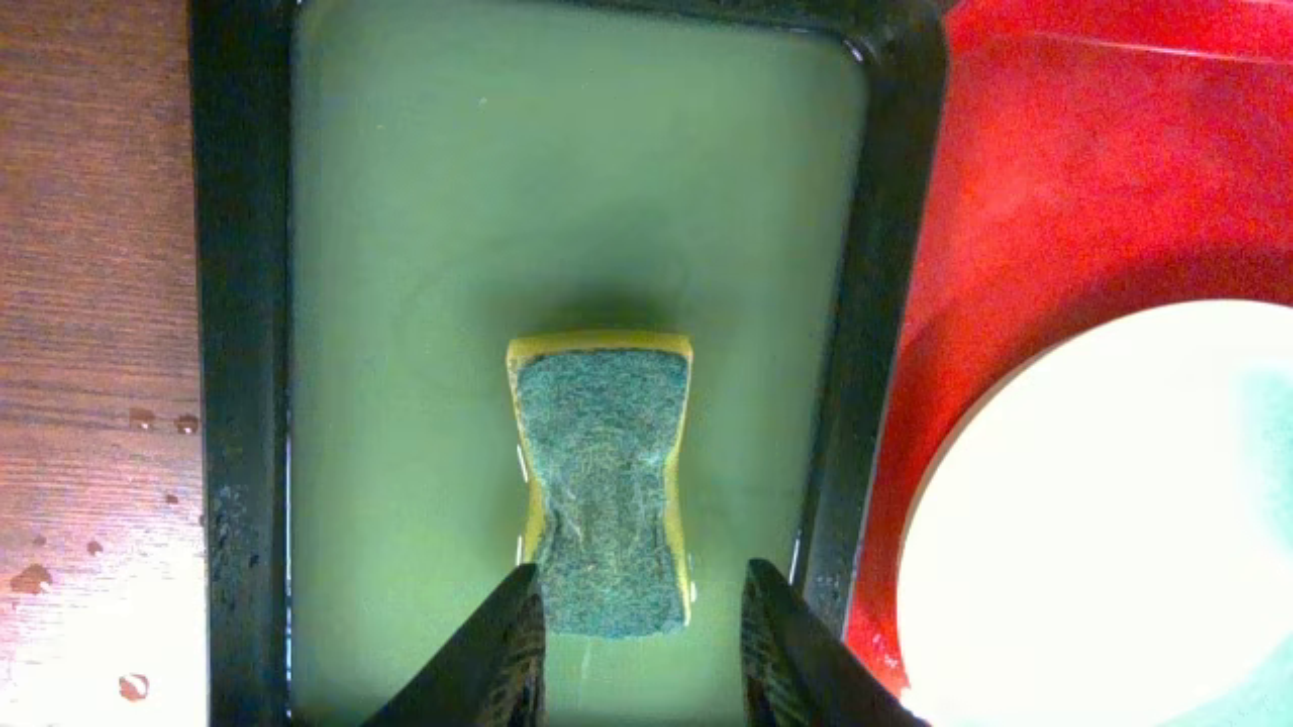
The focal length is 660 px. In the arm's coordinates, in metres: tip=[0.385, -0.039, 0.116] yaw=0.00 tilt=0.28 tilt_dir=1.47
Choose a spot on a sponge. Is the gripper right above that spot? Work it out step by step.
Sponge: pixel (599, 380)
Going straight down, the gripper lands at: (638, 418)
Offset right in the image ≈ -0.012 m
Offset up in the image ≈ 0.011 m
Image right, in the arm's axes = (cos(yaw), sin(yaw)) = (cos(0.00), sin(0.00)) = (1.000, 0.000)
Image up, in the arm's axes = (-sin(yaw), cos(yaw)) = (0.000, 1.000)
Move = offset right * image right + offset up * image up = -0.012 * (1.000, 0.000) + 0.011 * (0.000, 1.000) = (-0.012, 0.011) m
Target = tip + move = (0.385, -0.039) + (-0.012, 0.011) = (0.373, -0.028) m
Length of the move = sqrt((-0.012)^2 + 0.011^2) = 0.016 m
Lined up (within 0.02 m)? 0.016 < 0.02, so yes
